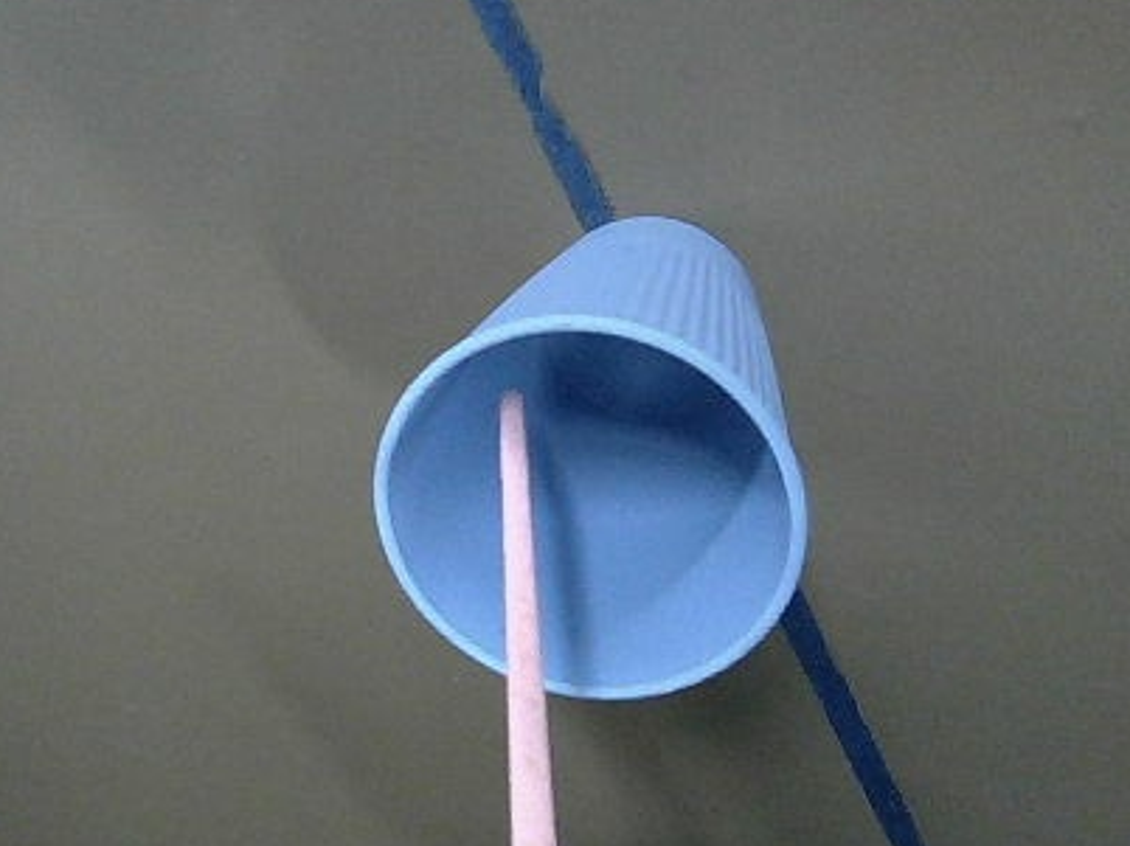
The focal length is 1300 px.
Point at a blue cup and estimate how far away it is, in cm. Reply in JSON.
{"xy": [664, 420], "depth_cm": 33.3}
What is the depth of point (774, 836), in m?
0.40
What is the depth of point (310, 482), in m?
0.39
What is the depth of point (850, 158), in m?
0.30
